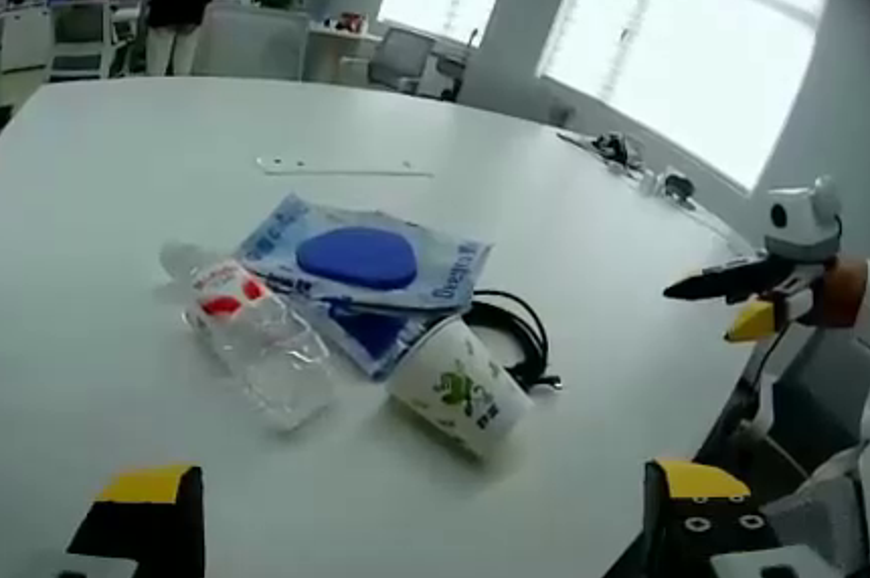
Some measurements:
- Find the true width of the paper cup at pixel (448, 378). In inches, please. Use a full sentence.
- The physical width of the paper cup at pixel (448, 378) comes out to 3.2 inches.
